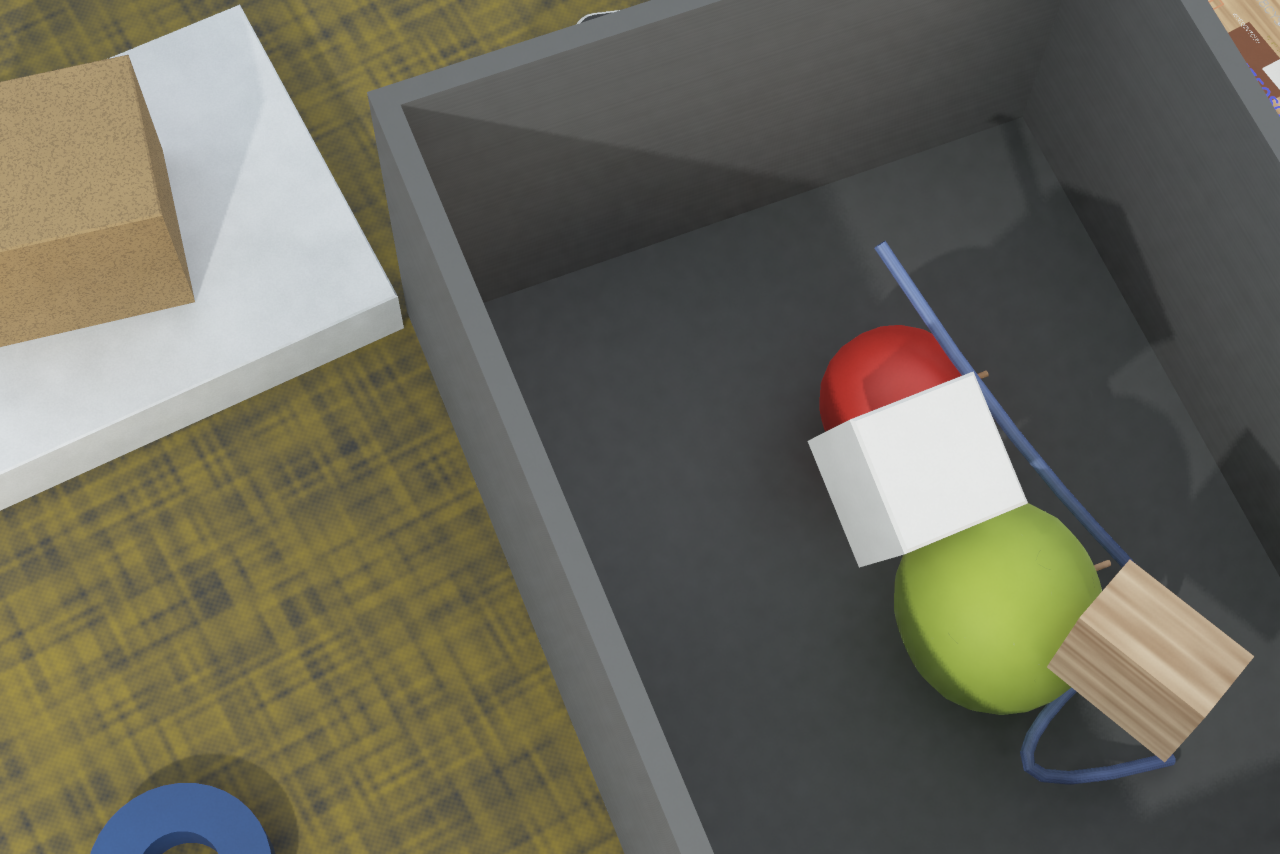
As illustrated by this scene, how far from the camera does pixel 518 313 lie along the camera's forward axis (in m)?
0.89

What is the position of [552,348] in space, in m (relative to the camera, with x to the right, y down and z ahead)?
(-0.037, -0.033, 0.886)

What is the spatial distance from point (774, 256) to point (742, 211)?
0.03 meters

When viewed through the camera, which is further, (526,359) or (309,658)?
(526,359)

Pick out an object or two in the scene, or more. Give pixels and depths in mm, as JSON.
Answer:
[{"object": "cube", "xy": [917, 470], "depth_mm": 722}]

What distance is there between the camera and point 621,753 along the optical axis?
0.69 metres

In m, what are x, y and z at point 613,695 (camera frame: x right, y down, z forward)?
(-0.008, 0.085, 0.656)

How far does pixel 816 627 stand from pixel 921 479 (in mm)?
134

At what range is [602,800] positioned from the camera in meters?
0.81

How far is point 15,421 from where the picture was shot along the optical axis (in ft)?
2.75

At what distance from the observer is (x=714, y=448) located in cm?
86.8

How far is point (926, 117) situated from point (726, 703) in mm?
272

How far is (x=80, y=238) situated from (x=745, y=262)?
0.28m

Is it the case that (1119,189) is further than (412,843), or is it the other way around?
(1119,189)

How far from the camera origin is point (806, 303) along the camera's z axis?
89.7 centimetres

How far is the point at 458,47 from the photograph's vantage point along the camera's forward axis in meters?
0.95

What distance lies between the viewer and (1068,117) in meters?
0.89
